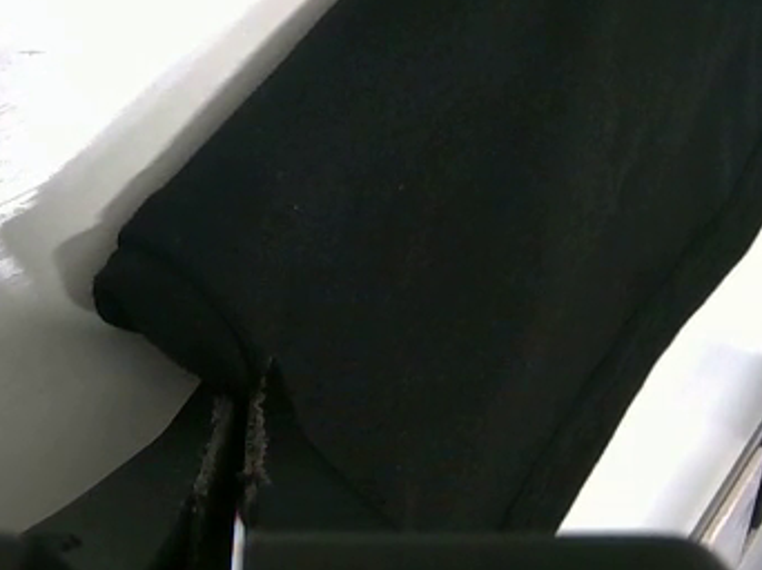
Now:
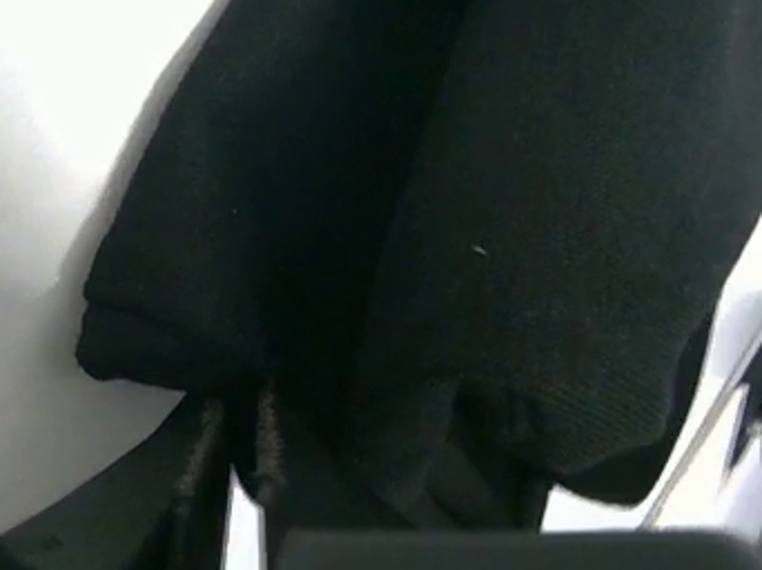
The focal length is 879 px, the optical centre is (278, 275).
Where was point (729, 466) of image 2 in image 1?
[752, 527]
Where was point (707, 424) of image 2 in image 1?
[730, 481]
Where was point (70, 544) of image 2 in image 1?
on the gripper
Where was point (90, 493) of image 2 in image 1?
on the gripper
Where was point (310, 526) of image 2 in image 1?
on the gripper
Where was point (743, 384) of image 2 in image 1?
out of view
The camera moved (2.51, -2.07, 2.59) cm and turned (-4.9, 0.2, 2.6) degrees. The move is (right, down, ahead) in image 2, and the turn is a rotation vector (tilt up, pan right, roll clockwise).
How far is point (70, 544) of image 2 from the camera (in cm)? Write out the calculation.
Same point in image 1: it moves with the camera, so can't triangulate
Estimated depth ≈ 7.3 cm
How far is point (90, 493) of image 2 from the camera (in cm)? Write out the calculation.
Same point in image 1: it moves with the camera, so can't triangulate
Estimated depth ≈ 8.9 cm
